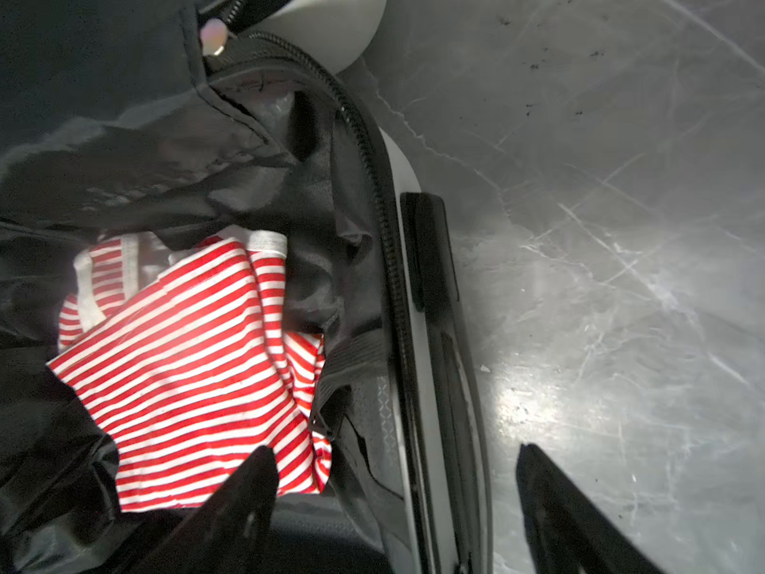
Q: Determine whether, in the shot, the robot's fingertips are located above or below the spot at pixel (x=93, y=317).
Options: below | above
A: below
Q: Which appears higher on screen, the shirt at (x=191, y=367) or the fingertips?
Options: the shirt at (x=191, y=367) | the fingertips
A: the shirt at (x=191, y=367)
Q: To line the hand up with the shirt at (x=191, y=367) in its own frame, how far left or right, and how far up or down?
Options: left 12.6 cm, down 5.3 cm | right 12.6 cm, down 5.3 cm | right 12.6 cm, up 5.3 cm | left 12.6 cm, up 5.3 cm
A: left 12.6 cm, down 5.3 cm
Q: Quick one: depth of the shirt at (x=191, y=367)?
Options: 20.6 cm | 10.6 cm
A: 20.6 cm
